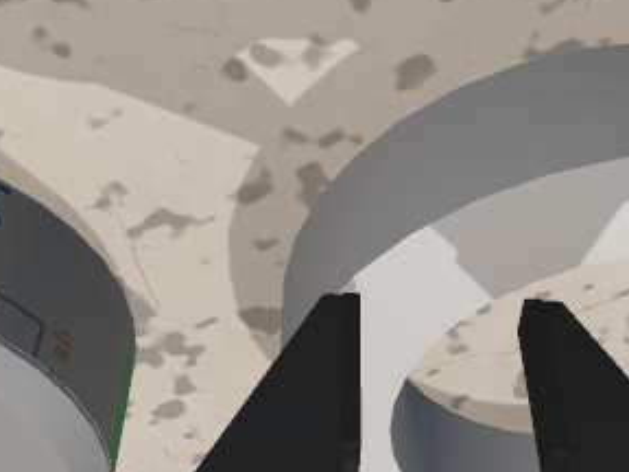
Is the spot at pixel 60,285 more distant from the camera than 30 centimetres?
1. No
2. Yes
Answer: 1.
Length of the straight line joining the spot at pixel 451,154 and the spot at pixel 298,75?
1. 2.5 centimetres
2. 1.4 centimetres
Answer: 1.
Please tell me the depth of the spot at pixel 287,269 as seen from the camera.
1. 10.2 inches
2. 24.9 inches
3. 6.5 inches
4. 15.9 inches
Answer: 3.
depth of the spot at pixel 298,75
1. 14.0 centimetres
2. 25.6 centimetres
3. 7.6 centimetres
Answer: 1.
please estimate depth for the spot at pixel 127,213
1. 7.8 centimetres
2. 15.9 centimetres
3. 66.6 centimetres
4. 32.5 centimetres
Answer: 2.
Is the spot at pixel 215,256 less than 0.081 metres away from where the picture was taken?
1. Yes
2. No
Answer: 2.
